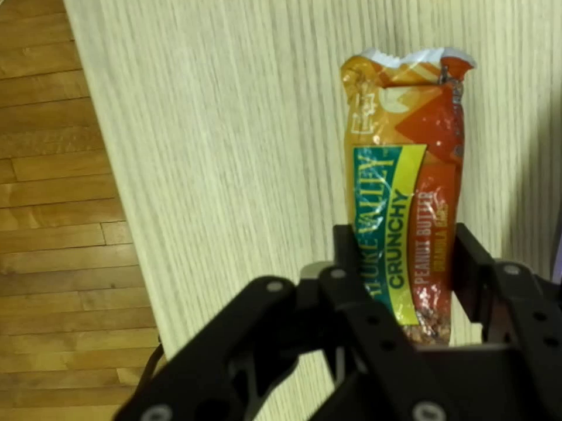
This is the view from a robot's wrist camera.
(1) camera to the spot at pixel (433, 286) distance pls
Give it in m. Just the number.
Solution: 0.147
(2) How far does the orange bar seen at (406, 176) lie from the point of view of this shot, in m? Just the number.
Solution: 0.138
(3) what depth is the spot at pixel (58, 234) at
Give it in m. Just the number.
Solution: 1.103
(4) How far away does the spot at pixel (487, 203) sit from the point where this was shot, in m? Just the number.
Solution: 0.200
